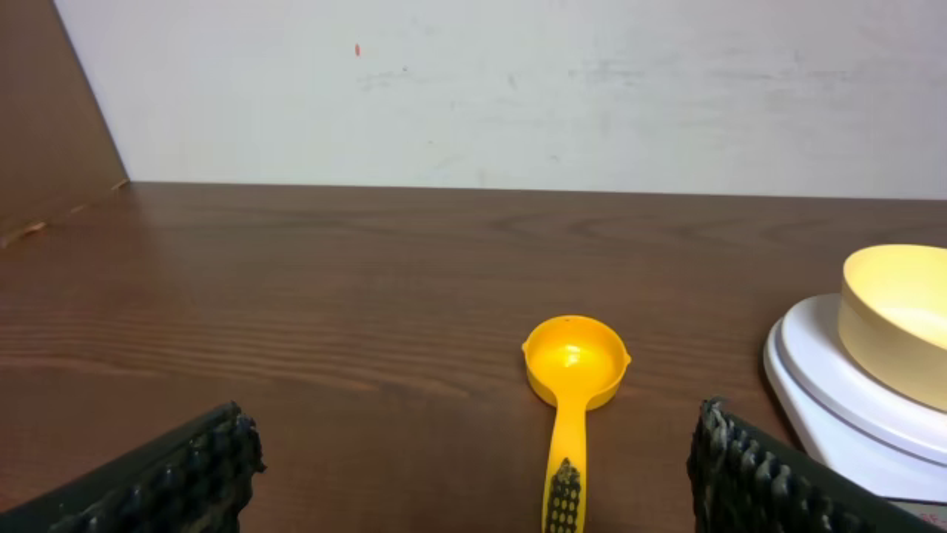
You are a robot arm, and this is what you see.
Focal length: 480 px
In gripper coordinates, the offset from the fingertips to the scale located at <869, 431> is 21.2 cm right, 12.0 cm down and 12.1 cm forward.
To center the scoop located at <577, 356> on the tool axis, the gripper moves 6.9 cm right and 12.8 cm down.
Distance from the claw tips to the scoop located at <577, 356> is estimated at 24.6 cm.
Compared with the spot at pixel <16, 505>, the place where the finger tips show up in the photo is higher.
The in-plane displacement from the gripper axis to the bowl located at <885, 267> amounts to 26.3 cm right and 6.2 cm down.
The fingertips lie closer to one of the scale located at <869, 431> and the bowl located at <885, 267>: the scale.
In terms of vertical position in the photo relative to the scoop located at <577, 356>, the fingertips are further down.
